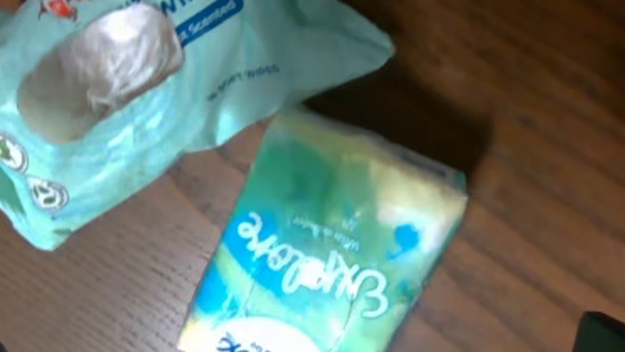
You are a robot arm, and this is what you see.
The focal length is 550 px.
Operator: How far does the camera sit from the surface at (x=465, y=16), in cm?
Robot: 14.5cm
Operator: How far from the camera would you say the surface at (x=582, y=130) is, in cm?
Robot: 14.6cm
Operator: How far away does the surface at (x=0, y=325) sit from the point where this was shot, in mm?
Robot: 193mm
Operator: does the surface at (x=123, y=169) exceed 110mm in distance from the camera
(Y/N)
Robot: Y
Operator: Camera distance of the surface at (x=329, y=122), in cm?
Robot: 13.8cm
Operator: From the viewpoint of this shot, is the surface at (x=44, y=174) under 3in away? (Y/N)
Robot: N
